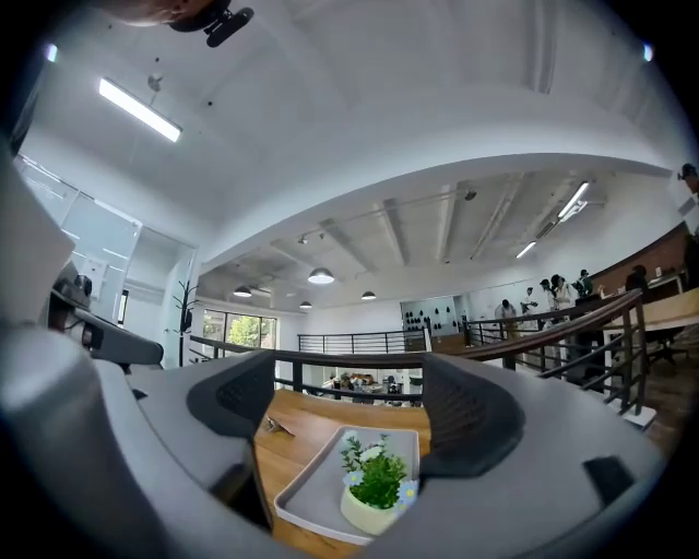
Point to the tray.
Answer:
[315, 490]

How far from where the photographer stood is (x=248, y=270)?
591.9cm

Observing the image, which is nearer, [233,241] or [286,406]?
[286,406]

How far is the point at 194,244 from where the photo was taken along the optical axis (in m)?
2.19

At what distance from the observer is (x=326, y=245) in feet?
16.66

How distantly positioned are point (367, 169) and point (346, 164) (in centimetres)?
28.1

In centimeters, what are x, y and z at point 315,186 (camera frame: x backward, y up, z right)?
(-152.0, 90.0, -32.9)

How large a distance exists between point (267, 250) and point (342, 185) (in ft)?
14.12

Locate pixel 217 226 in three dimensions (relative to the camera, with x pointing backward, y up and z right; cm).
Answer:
(-256.9, 93.0, -244.3)

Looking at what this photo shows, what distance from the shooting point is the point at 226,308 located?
5.33 metres

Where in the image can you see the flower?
(377, 488)

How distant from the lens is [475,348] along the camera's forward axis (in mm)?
709

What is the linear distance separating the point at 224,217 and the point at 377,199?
281.2cm

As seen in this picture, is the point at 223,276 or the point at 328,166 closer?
the point at 328,166

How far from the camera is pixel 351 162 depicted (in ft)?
4.62

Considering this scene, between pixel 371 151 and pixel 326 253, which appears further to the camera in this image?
pixel 326 253

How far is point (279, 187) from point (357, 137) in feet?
3.69

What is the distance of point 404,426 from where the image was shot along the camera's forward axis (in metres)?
0.49

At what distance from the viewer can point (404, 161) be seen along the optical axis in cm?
114.0
